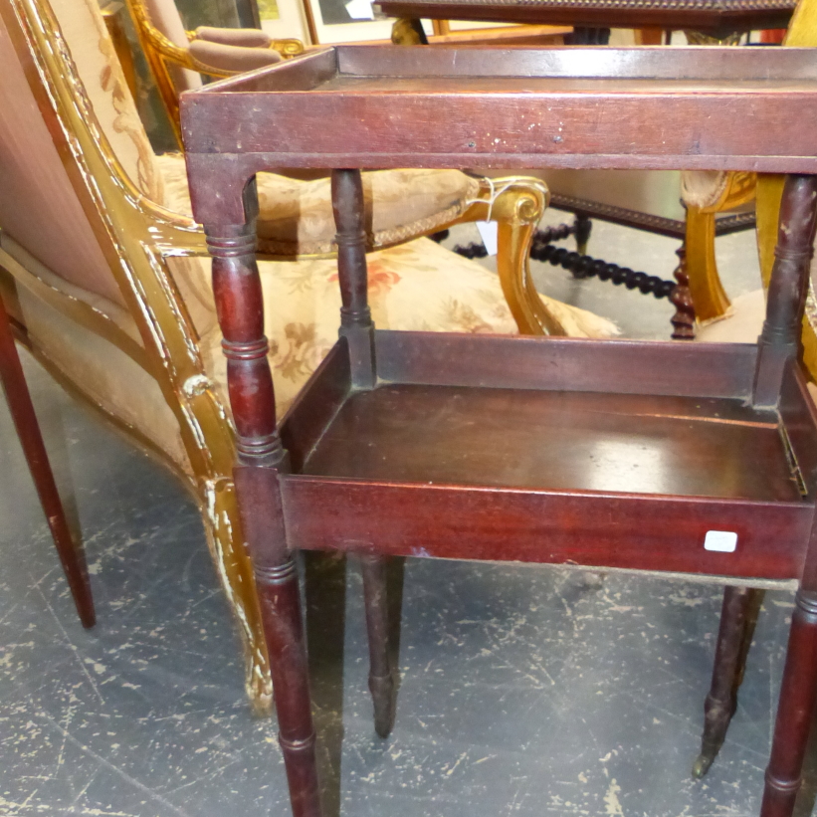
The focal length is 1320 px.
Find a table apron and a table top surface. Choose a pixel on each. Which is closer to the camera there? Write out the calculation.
Table apron: pixel (547, 527), depth ≈ 96.5 cm
Table top surface: pixel (557, 110), depth ≈ 83.4 cm
Comparison: 83.4 < 96.5
Answer: table top surface
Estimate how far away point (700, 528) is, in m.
0.946
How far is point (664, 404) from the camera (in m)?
1.163
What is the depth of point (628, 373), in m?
1.172
